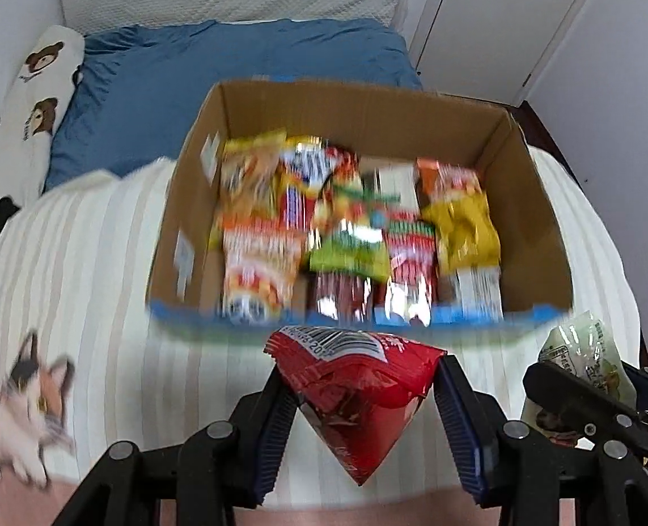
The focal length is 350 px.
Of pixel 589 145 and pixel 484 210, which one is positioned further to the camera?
pixel 589 145

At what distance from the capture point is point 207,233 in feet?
1.08

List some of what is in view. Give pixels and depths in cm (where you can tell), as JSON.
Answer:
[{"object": "bed", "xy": [77, 249], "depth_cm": 31.9}, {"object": "long teddy-bear pillow", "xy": [16, 135]}, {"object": "big cardboard box", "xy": [538, 225], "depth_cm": 27.1}, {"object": "blue blanket", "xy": [248, 67], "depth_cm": 95.8}, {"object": "red snack bag", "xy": [361, 396], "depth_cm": 9.3}]

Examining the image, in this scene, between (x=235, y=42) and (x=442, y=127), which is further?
(x=235, y=42)

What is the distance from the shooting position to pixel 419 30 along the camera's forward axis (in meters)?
1.19

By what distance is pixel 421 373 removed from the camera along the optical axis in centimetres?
10.3

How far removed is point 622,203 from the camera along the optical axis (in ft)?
3.41

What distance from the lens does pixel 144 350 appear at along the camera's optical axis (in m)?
0.29

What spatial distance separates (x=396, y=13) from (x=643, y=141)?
111.1cm

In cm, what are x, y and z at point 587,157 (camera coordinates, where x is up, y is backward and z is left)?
(49.7, -119.7, -117.1)

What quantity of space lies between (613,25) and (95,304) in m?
1.85

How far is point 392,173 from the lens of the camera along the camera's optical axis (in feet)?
1.19

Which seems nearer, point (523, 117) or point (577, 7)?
point (577, 7)

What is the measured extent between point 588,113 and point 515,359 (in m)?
1.53

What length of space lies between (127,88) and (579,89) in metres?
1.87

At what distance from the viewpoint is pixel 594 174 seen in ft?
3.86

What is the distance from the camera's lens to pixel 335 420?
0.315ft

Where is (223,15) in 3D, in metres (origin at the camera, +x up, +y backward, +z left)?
(0.992, -1.106, 0.435)
